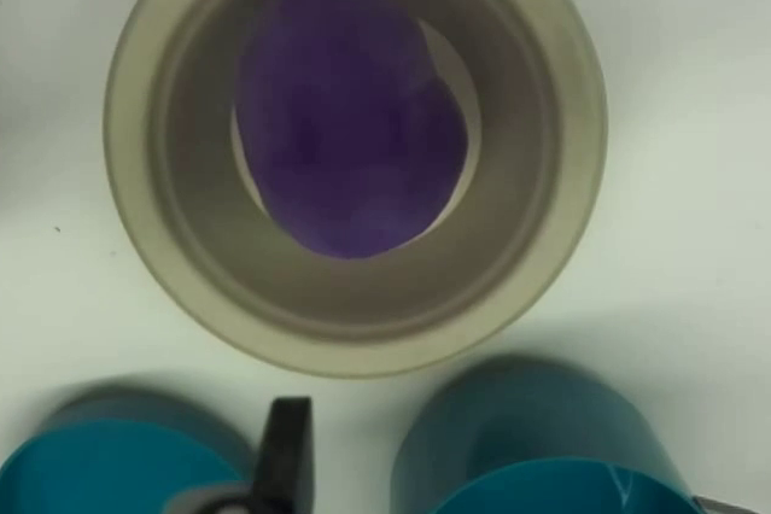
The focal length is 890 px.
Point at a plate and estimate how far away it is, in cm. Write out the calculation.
Position in the image: (356, 356)
Opposite edges: (104, 130), (607, 130)
Apparent span = 607 - 104 = 503 px
True span: about 14.5 cm
Depth = focal length * true span / apparent span = 890 * 14.5 / 503 = 25.7 cm
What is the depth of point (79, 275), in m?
0.330
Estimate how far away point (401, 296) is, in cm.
28.2
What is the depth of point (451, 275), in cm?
28.1
